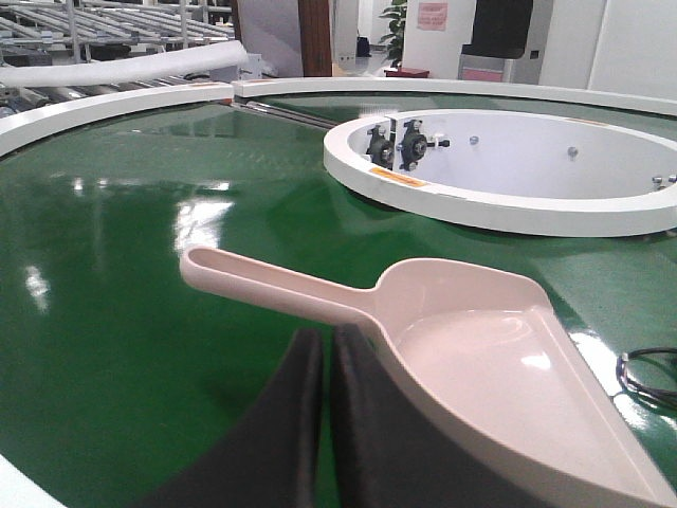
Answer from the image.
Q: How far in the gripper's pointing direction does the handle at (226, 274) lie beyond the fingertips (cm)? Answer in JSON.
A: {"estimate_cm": 18.0}
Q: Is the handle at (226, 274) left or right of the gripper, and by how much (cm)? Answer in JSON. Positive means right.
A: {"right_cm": -5.4}
